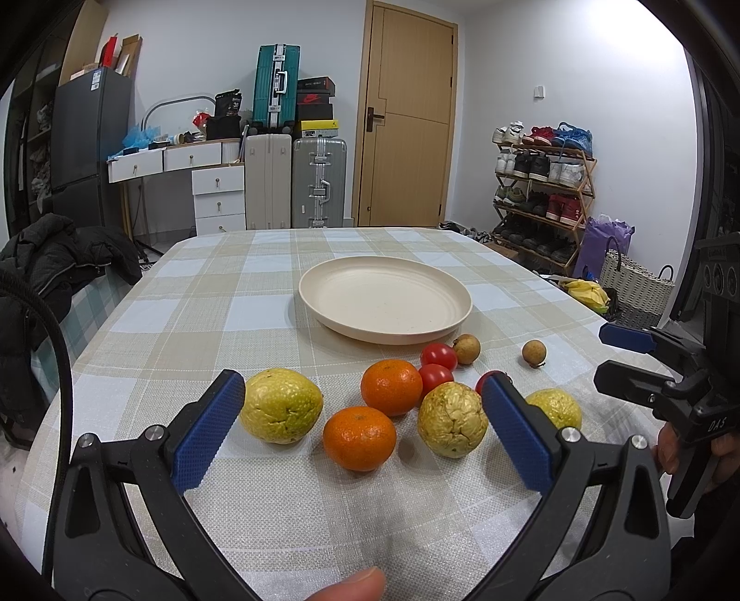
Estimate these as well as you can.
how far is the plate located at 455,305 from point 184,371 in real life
about 36 centimeters

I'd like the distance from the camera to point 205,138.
about 202 centimeters

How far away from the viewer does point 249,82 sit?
about 218 centimeters

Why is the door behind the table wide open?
The door behind the table is actually closed.

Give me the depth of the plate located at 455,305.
about 40 centimeters

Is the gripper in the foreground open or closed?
The gripper is open.

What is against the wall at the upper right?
A rack full of shoes.

